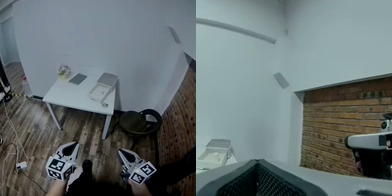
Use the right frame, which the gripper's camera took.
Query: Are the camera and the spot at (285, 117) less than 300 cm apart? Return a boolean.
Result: True
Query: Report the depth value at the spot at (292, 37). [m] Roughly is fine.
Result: Approximately 1.51 m.
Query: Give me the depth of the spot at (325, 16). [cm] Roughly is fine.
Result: Approximately 114 cm.
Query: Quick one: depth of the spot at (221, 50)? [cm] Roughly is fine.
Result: Approximately 99 cm.
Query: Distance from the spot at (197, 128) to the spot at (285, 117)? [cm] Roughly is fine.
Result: Approximately 101 cm.
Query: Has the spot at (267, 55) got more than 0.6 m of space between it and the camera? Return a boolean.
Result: True
